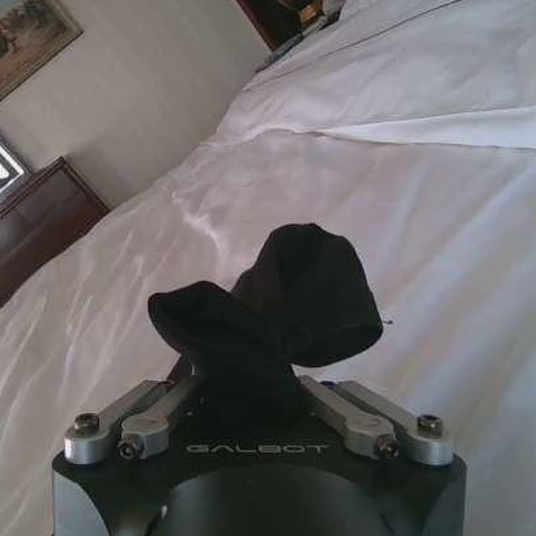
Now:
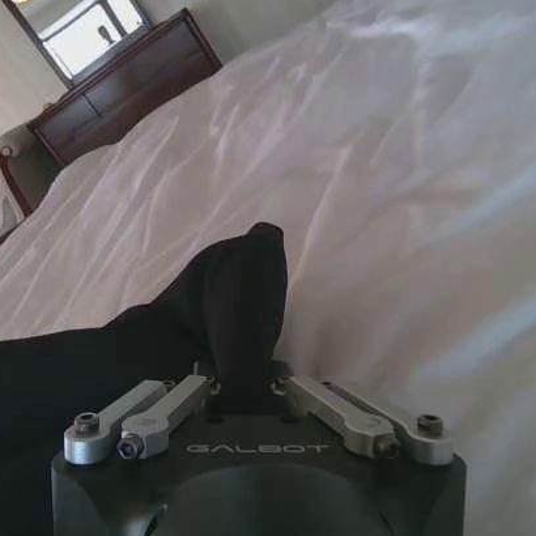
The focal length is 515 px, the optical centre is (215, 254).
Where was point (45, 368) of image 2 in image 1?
out of view
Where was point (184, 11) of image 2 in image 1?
[61, 159]
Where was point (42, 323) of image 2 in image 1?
out of view
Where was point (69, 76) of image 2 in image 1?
out of view
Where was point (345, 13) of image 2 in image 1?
[186, 184]
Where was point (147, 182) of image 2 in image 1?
[6, 394]
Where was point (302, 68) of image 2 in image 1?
[142, 260]
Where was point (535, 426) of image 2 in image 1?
out of view
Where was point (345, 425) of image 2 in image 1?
on the gripper
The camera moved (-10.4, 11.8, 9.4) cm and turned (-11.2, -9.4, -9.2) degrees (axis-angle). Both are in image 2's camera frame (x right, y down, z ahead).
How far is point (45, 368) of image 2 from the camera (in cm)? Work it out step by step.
Same point in image 1: out of view, so can't triangulate
Estimated depth ≈ 27.0 cm
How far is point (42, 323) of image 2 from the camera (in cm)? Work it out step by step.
Same point in image 1: out of view, so can't triangulate
Estimated depth ≈ 56.1 cm
